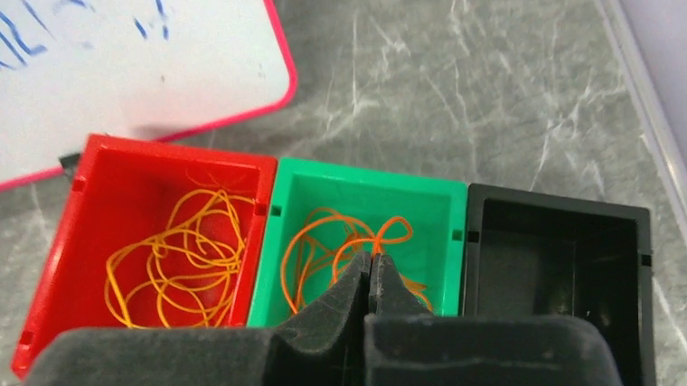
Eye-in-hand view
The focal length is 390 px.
**Question:** For the shortest reach from an image edge to the whiteboard at <128, 68>, should the arm enter from the right or left edge?
**Answer:** Left

**Question:** Gust hitting the whiteboard at <128, 68> on its centre-facing side: would it move right or left in the photo?
**Answer:** Left

